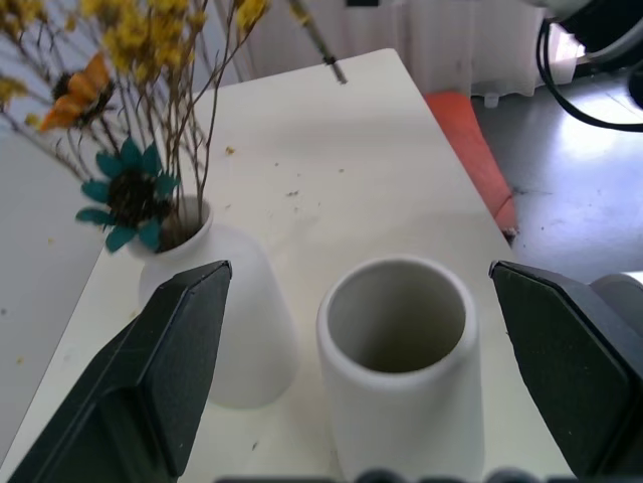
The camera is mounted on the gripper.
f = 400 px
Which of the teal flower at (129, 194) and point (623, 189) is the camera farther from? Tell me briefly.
Looks like point (623, 189).

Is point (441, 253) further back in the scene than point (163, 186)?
yes

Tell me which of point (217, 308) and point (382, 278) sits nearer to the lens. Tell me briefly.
It looks like point (217, 308) is nearer.

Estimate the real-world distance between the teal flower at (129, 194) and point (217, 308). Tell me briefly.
That's roughly 3.7 in.

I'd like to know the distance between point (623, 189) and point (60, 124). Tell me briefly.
61.0 in or so.

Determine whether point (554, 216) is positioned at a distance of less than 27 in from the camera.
no

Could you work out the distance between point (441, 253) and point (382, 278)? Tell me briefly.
The distance is about 6.7 in.

